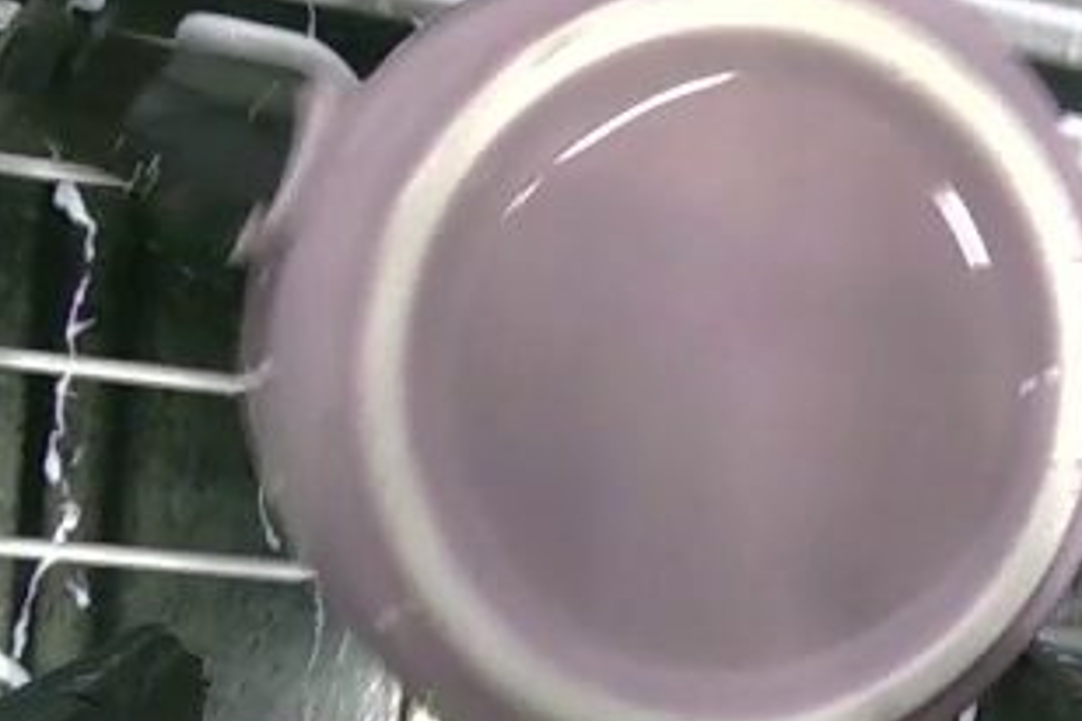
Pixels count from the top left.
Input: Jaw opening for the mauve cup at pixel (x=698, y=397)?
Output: My estimate is 0.079m.
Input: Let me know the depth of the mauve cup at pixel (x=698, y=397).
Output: Around 0.121m.
